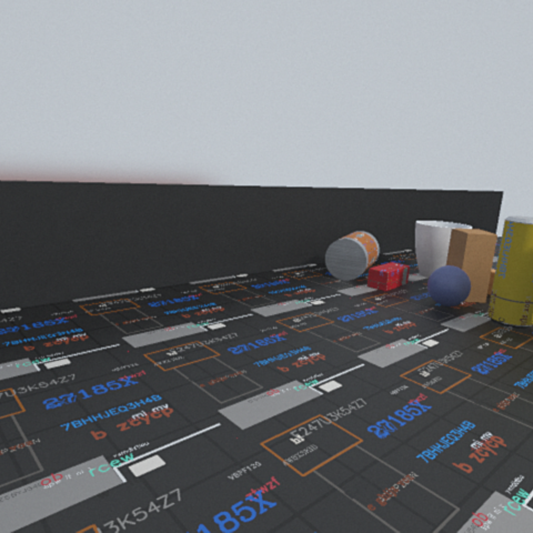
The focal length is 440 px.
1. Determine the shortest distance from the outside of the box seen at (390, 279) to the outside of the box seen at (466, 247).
0.06m
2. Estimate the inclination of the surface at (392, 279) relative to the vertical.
1°
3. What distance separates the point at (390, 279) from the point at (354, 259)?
0.07m
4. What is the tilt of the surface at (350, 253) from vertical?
0°
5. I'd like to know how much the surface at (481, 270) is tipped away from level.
90°
